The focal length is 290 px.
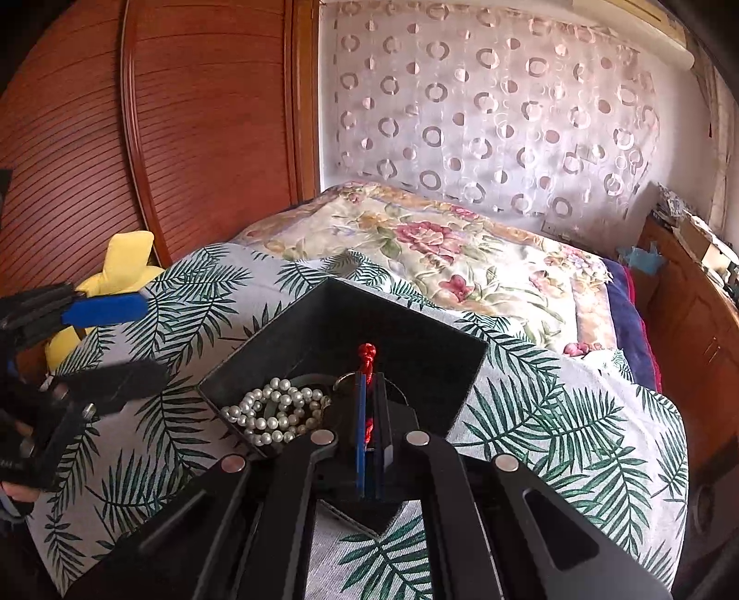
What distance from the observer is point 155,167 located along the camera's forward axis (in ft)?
1.941

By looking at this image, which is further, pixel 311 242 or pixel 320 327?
pixel 311 242

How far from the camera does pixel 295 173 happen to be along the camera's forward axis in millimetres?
1198

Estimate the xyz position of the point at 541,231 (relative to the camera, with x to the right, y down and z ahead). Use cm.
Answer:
(120.8, -55.9, 166.6)

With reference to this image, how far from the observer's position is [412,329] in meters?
0.189

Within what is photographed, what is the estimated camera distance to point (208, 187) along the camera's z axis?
81.6 cm

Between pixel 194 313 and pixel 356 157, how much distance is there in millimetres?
2060

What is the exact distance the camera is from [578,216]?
4.726 feet

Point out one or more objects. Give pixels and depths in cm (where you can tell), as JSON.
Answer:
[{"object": "red cord bracelet", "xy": [366, 358]}, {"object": "palm-print cover", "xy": [554, 416], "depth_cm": 18.2}]

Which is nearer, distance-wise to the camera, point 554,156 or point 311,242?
point 311,242

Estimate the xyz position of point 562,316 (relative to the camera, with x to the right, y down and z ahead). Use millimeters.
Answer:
(573, 14, 696)

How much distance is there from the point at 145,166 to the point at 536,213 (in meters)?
2.096

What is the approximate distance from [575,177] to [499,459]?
2.003 m

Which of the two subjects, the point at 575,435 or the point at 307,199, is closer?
the point at 575,435

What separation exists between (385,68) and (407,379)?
6.893 feet

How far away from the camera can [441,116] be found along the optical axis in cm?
150.4

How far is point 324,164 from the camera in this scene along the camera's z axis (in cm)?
209.4

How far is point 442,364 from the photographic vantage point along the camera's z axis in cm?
18.5
